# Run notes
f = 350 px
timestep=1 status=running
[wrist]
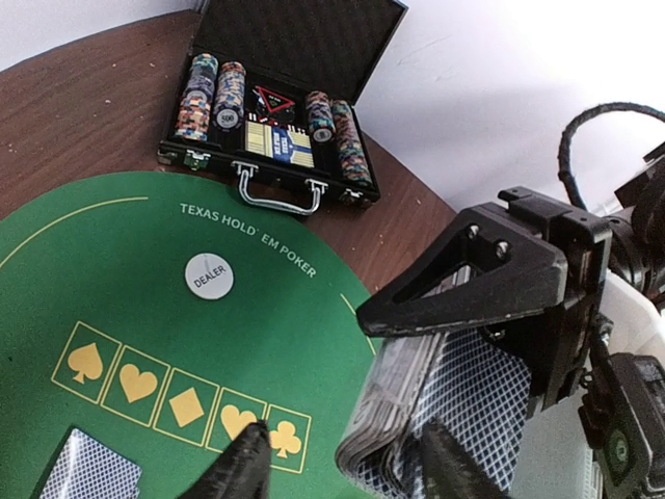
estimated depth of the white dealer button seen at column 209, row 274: 31.5 cm
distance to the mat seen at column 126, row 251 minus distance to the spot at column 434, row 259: 13.2 cm
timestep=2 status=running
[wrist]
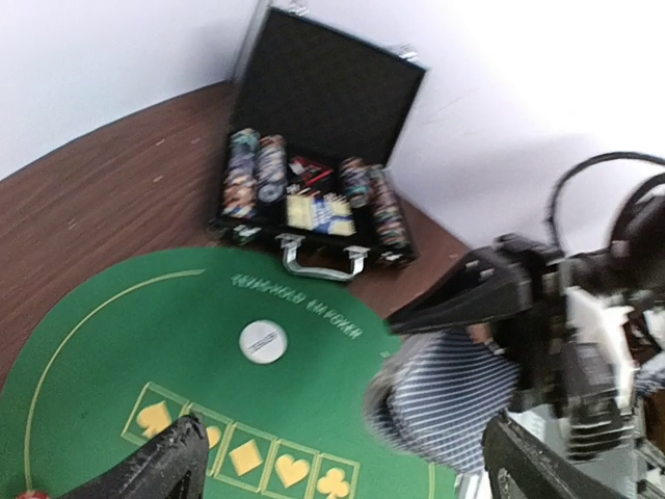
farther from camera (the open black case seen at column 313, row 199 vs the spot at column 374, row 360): the open black case seen at column 313, row 199
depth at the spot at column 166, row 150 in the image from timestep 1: 33.1 cm
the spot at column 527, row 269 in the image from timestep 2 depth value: 17.5 cm
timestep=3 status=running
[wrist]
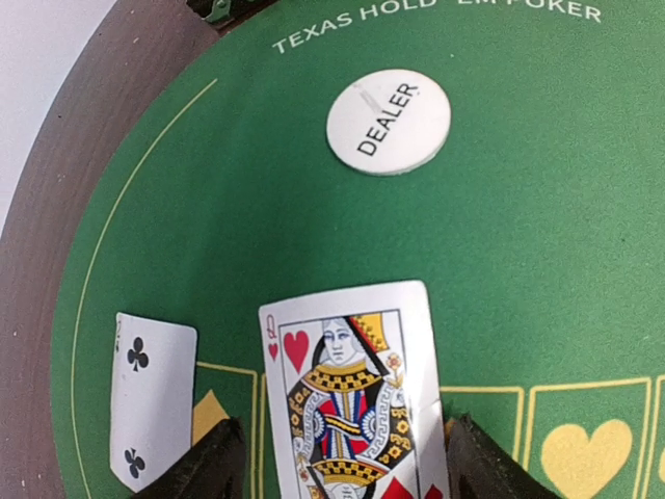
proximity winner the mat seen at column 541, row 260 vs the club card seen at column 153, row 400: the mat
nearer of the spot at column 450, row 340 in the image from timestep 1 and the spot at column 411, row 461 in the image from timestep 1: the spot at column 411, row 461 in the image from timestep 1
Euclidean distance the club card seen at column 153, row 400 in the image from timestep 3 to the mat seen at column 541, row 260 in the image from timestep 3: 16.2 cm
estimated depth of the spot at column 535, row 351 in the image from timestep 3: 9.2 cm
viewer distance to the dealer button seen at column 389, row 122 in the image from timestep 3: 12.2 cm
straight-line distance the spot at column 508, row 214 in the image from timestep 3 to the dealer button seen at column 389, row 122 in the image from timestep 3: 5.5 cm
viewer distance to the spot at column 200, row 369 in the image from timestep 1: 27.0 cm
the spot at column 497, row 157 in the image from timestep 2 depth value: 59.5 cm
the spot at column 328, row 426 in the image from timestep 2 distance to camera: 33.2 cm
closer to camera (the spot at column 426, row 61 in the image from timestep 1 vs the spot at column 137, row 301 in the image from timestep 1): the spot at column 137, row 301 in the image from timestep 1
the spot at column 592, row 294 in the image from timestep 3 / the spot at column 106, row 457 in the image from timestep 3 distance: 23.2 cm
